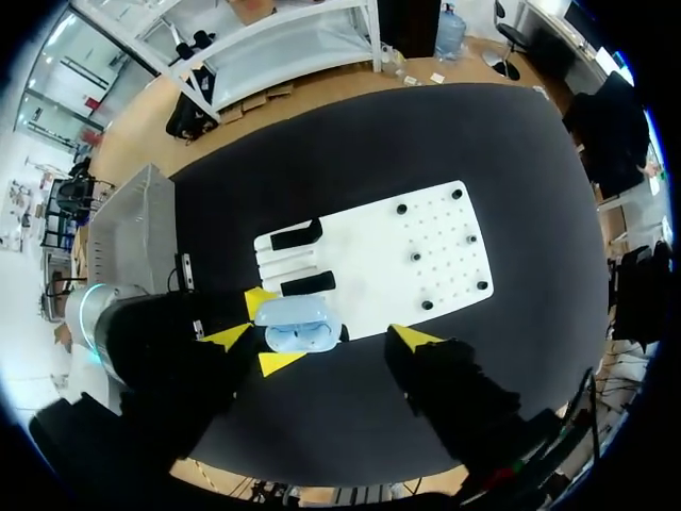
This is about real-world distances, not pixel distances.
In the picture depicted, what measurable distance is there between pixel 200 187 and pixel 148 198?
3.88 inches

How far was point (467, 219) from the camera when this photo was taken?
9.86 inches

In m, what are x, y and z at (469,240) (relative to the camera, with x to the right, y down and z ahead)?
(0.178, -0.010, 0.242)

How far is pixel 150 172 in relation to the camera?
0.280 m

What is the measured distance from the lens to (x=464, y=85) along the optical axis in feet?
0.886

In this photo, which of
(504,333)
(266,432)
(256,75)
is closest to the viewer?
(504,333)

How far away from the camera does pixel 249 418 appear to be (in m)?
0.279

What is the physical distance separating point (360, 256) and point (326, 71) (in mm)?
1463

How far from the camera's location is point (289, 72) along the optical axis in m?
1.047

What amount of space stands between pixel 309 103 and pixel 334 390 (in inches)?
54.18

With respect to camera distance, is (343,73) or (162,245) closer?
(162,245)

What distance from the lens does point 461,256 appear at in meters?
0.248

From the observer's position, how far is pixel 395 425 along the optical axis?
0.789 ft

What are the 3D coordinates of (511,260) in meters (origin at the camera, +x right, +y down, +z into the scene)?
(0.255, 0.017, 0.235)

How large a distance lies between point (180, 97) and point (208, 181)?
173.1 cm

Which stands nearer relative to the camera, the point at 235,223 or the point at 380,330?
the point at 380,330

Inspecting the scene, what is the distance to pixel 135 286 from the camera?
357 millimetres

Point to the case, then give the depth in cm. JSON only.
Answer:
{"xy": [300, 323], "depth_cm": 12.1}
